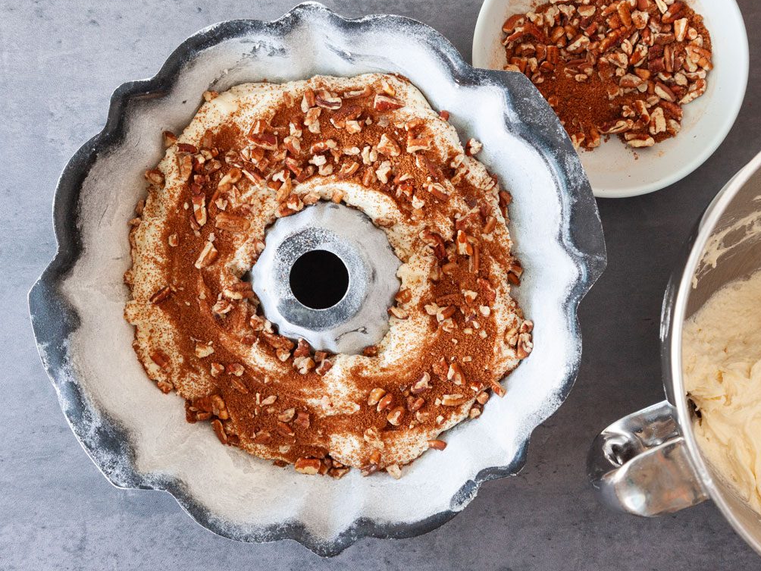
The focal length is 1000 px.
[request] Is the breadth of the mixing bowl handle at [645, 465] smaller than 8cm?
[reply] Yes.
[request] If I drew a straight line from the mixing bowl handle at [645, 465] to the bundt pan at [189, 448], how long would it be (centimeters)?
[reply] 20.4
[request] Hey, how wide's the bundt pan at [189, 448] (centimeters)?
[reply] 25.4
